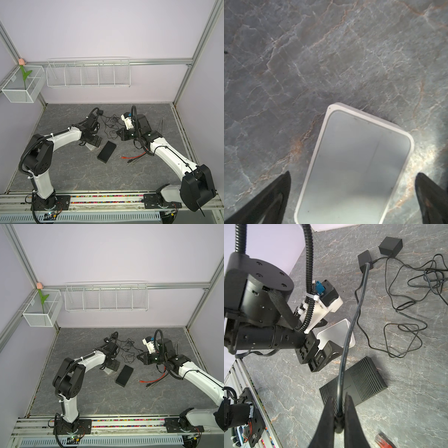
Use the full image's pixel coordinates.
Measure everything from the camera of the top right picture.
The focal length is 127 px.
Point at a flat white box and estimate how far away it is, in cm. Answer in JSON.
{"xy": [361, 139], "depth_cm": 9.5}
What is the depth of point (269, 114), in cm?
12.0
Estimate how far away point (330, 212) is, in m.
0.104
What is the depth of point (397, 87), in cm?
11.0
